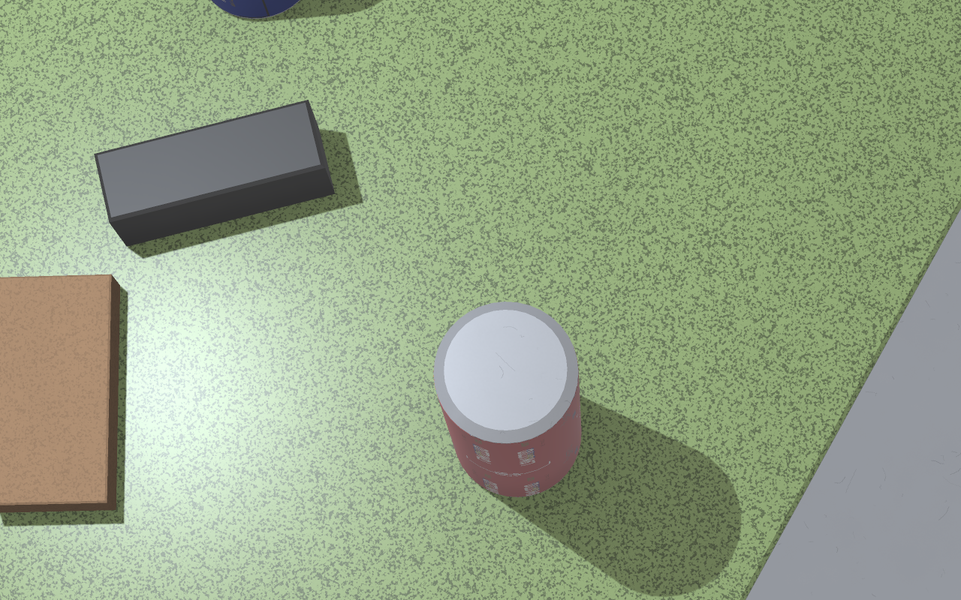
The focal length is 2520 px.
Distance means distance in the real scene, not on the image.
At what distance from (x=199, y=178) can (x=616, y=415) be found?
199 millimetres

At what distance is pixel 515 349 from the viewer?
91.9 cm

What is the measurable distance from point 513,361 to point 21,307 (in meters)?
0.242

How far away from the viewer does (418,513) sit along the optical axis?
3.418ft

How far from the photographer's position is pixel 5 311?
1.048 meters

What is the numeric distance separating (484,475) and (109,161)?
20.4 cm

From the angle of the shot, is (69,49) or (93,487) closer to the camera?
(93,487)

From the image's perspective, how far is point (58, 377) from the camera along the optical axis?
104.0 cm

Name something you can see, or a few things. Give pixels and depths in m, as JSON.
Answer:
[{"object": "can", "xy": [510, 397], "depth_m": 0.915}]

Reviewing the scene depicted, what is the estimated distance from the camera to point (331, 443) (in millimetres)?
1050

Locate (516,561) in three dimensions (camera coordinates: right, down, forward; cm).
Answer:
(1.5, 10.8, 103.5)

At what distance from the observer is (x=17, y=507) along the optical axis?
1036 mm

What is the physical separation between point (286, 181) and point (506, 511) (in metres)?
0.164

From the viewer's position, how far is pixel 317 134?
3.416 feet

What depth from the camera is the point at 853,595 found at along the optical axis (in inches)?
65.08

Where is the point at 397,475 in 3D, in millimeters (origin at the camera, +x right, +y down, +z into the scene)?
(-34, 73, 1046)
